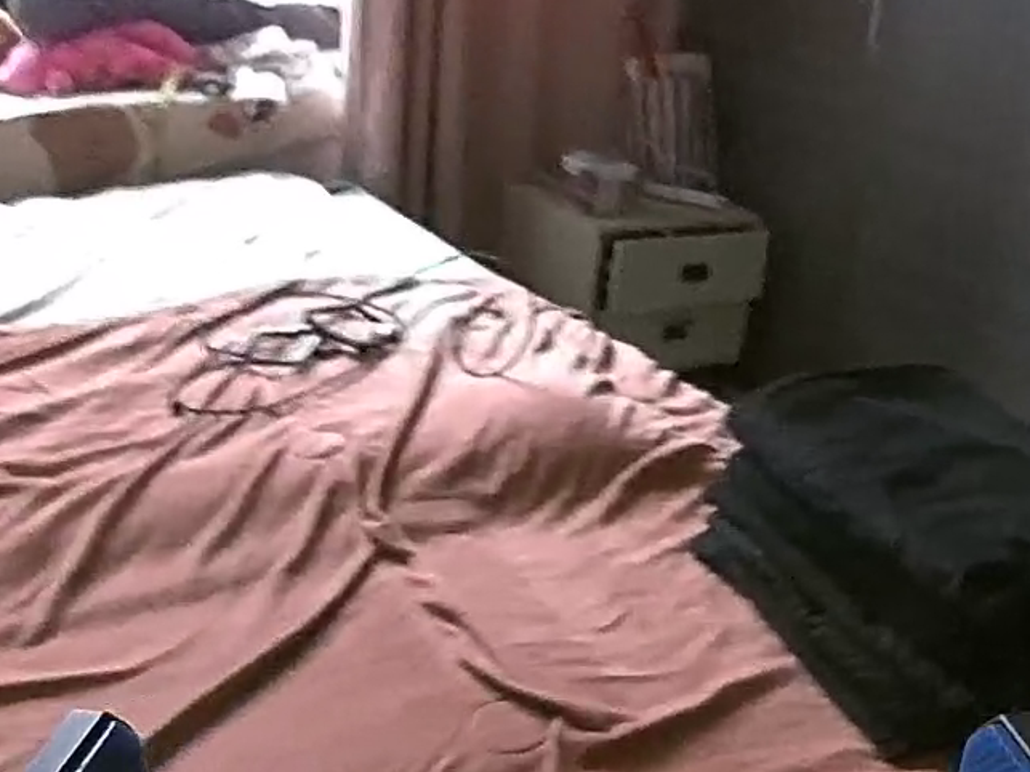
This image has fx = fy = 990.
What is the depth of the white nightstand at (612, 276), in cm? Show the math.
Physical size ≈ 51.8 cm
Edge pixels: (504, 261), (755, 296)
Size in the image = √((755 − 504)² + (296 − 261)²) = 253 px
Distance from the camera = focal length × physical size ÷ size in the image = 990 × 51.8 ÷ 253 = 202.7 cm
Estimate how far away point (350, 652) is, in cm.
65.3
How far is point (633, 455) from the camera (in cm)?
90.7
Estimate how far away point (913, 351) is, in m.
1.75
